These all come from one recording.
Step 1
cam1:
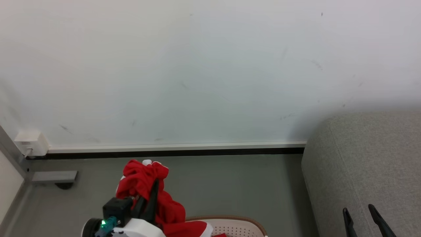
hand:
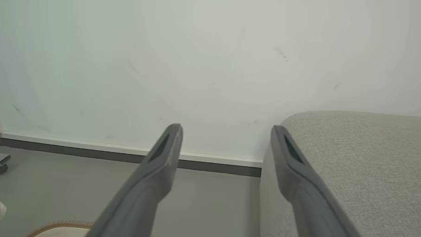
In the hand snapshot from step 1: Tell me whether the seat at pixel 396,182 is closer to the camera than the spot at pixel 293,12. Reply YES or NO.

YES

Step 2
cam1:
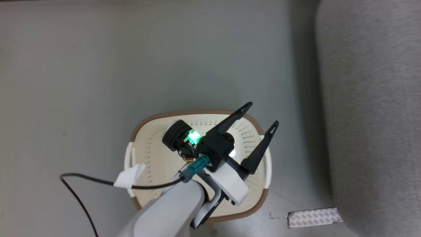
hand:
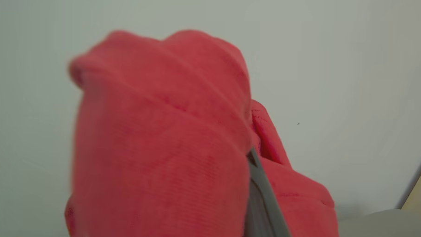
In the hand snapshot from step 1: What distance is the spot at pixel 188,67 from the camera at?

Somewhere near 0.656 metres.

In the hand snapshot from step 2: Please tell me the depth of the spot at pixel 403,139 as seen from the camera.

Depth: 0.598 metres.

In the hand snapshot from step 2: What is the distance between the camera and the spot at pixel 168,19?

0.302 metres from the camera.

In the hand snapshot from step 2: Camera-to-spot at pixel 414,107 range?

Close to 0.555 metres.

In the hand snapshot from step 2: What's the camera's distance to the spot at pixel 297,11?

The spot at pixel 297,11 sits about 0.350 metres away.

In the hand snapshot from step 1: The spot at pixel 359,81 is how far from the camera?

Approximately 0.576 metres.

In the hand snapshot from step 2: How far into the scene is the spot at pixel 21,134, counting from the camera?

Depth: 0.302 metres.

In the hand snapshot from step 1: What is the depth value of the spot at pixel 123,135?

I'd say 0.824 metres.

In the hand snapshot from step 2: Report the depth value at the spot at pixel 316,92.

Its depth is about 0.426 metres.

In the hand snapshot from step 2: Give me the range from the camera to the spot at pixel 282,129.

Roughly 0.437 metres from the viewpoint.

